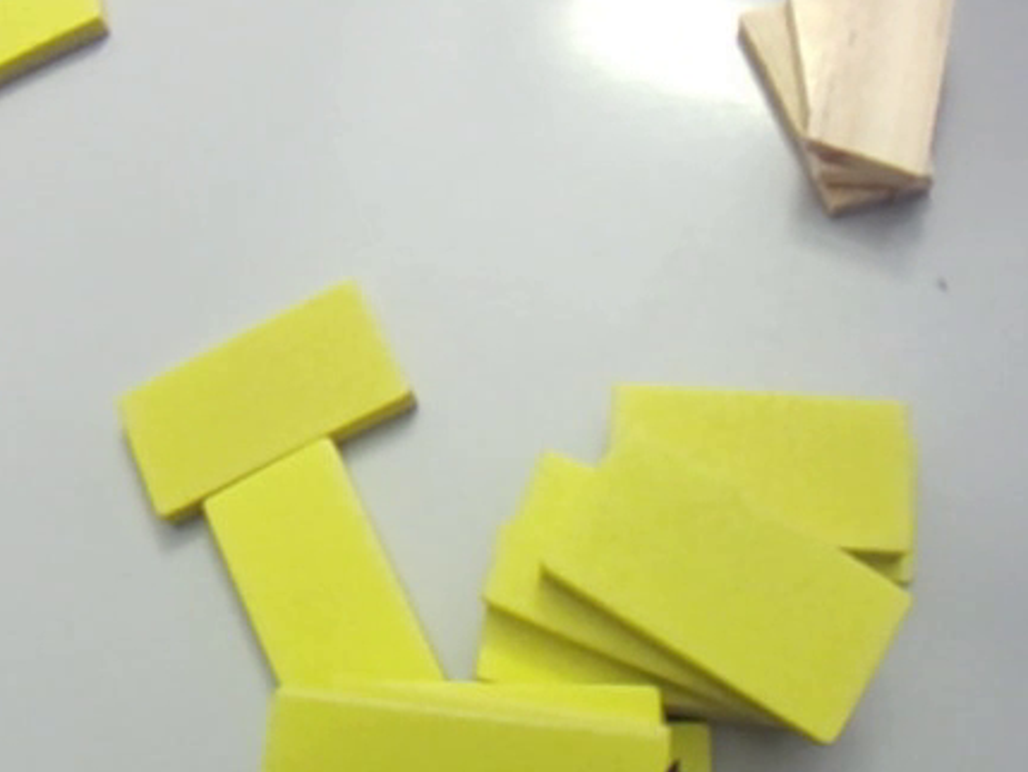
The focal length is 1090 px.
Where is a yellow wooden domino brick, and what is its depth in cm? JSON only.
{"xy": [298, 550], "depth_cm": 15.3}
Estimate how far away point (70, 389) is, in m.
0.17
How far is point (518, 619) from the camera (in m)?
0.14
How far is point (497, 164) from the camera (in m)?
0.17
